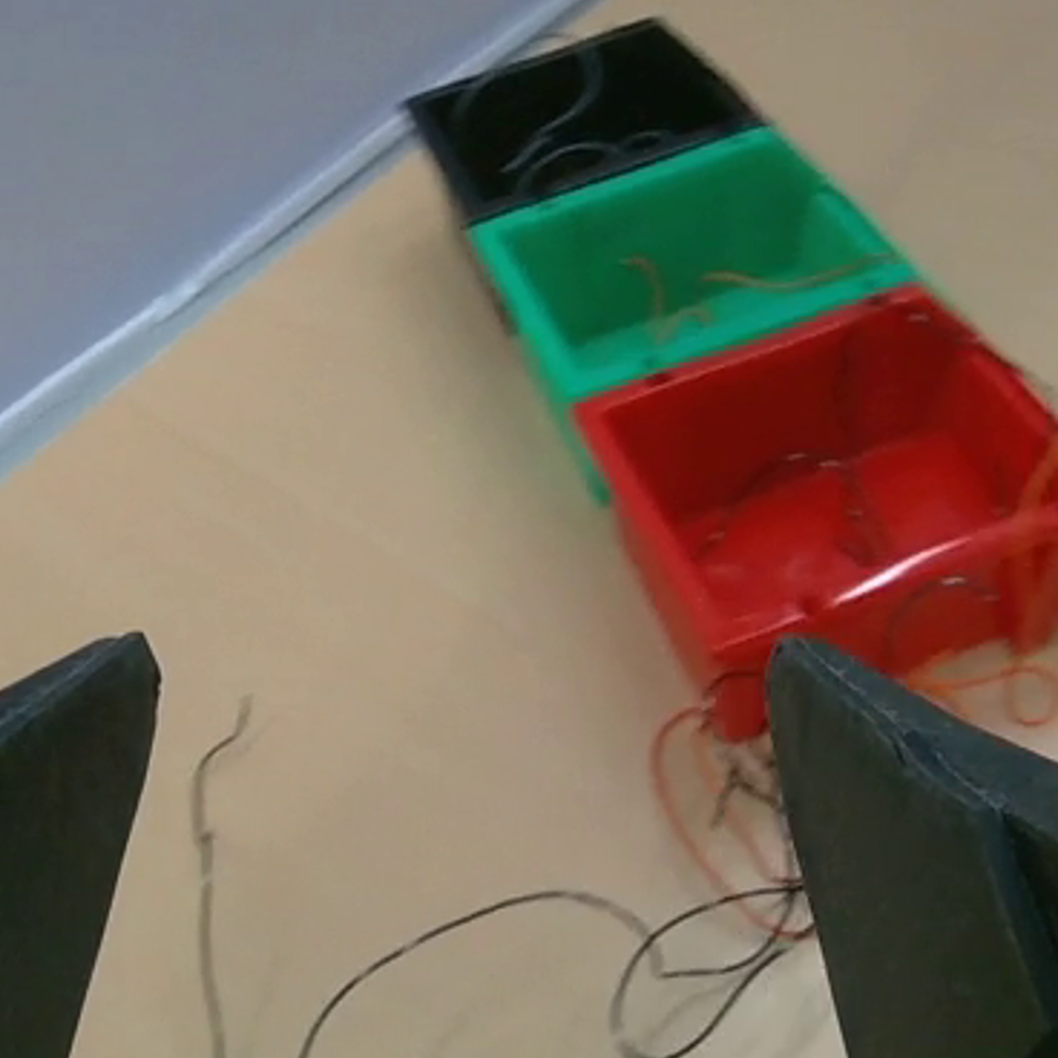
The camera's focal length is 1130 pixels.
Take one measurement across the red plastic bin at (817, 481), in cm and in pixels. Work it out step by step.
Real size ~ 13.0 cm
Opposite edges: (821, 316), (940, 655)
Apparent size = sqrt((940 - 821)**2 + (655 - 316)**2) = 359 px
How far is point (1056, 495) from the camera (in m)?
0.404
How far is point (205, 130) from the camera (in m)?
0.608
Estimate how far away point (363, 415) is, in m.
0.538
